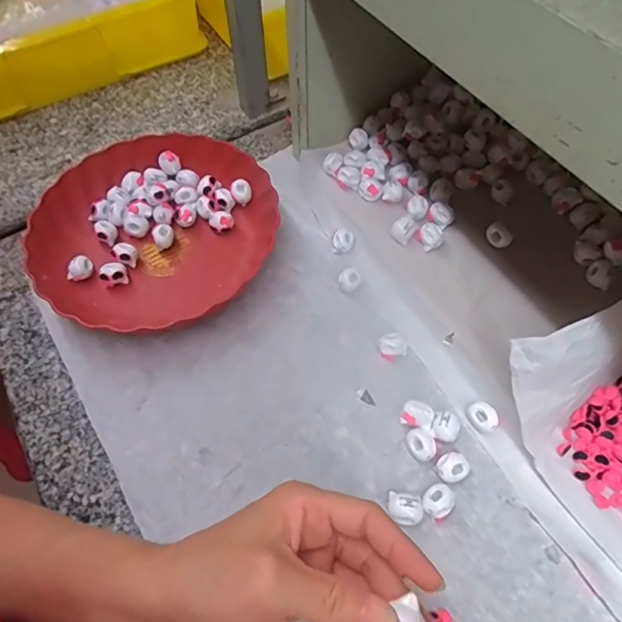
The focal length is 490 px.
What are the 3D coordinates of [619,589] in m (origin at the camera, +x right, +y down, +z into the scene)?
(0.215, 0.194, 0.352)

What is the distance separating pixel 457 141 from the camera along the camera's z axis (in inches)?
21.77

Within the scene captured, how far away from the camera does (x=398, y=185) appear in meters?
0.516

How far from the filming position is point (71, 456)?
1.330 ft

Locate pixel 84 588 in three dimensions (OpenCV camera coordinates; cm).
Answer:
(-11.3, 13.8, 24.0)

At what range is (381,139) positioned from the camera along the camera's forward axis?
0.547 meters

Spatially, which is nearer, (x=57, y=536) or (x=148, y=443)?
(x=57, y=536)

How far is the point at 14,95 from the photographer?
601 mm

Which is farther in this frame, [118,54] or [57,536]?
[118,54]

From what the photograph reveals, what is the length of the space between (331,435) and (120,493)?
0.585ft

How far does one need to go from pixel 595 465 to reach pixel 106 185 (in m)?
0.531

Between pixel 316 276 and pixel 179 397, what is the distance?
0.581 ft

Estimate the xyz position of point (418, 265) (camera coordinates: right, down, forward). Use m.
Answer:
(0.105, -0.045, 0.481)

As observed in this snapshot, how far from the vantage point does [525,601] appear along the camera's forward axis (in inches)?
14.00

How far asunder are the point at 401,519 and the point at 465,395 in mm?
120

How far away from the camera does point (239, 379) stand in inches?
17.20

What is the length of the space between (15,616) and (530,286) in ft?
1.536

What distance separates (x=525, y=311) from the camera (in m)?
0.456

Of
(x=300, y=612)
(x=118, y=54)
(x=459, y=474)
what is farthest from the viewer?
(x=118, y=54)

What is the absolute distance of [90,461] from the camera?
1.322 ft

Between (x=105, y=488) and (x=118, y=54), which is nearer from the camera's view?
(x=105, y=488)

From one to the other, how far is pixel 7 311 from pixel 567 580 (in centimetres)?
53.8

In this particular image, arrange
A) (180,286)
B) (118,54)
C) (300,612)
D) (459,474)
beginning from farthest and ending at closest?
(118,54) → (180,286) → (459,474) → (300,612)
